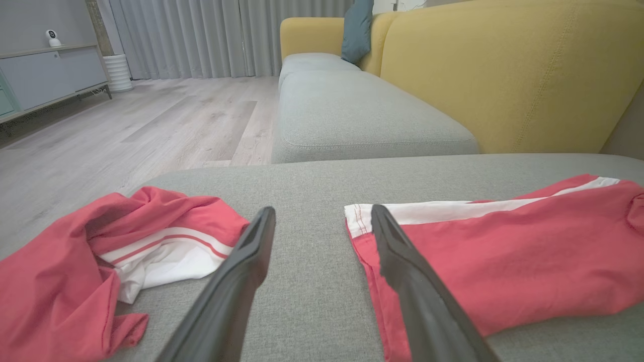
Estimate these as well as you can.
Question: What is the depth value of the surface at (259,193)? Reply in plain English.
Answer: About 13.8 in from the camera.

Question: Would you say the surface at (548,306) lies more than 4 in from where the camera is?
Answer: yes

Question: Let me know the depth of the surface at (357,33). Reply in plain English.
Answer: The depth is 65.2 in.

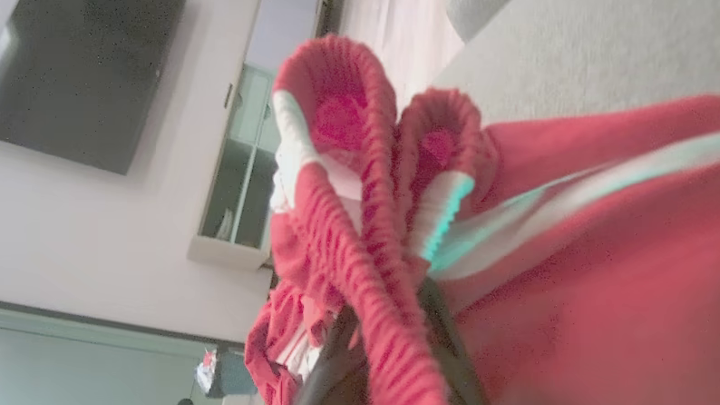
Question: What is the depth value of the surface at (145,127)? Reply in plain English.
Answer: About 99.2 in from the camera.

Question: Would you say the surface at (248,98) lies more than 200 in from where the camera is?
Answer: no

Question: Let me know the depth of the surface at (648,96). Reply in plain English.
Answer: The depth is 6.6 in.

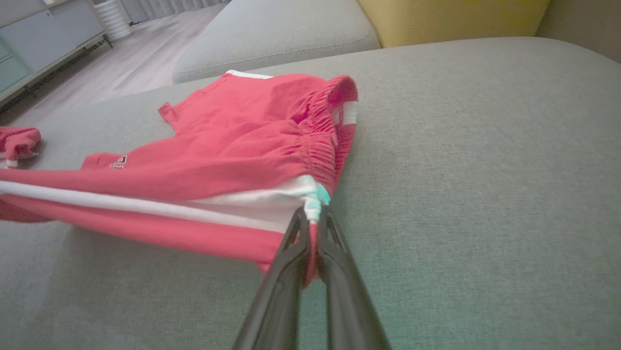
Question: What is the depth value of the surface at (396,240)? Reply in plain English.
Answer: About 7.1 in from the camera.

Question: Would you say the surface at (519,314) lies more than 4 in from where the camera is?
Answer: yes

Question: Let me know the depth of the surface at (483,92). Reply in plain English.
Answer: The depth is 10.5 in.

